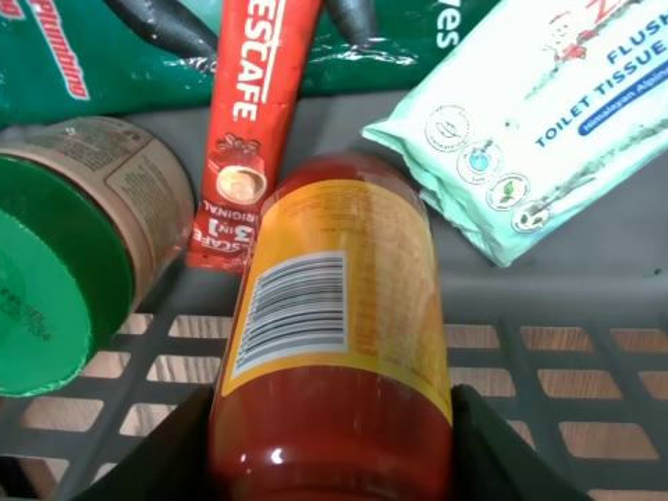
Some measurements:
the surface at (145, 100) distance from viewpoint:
6 in.
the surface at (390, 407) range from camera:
3 in.
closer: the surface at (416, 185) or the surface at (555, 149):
The surface at (555, 149).
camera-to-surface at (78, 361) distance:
5 in.
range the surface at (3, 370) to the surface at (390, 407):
5 in.
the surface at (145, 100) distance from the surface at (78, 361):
4 in.
